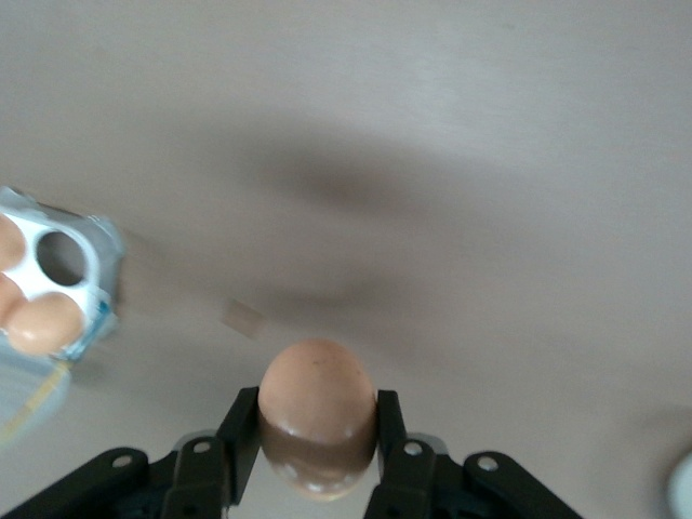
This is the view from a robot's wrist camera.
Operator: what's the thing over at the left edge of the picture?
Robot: an egg carton
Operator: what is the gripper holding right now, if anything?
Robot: it's holding a brown egg between its two fingers.
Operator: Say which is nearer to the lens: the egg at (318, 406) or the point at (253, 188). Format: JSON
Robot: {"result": "egg at (318, 406)"}
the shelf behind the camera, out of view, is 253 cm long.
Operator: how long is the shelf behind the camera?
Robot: the shelf behind the camera is 253 cm long.
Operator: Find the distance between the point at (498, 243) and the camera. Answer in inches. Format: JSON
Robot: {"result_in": 11.1}
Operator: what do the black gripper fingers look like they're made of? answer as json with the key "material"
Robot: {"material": "plastic"}
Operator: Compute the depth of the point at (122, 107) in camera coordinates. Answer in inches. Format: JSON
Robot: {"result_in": 10.9}
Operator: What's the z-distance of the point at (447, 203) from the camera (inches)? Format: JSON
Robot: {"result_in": 10.9}
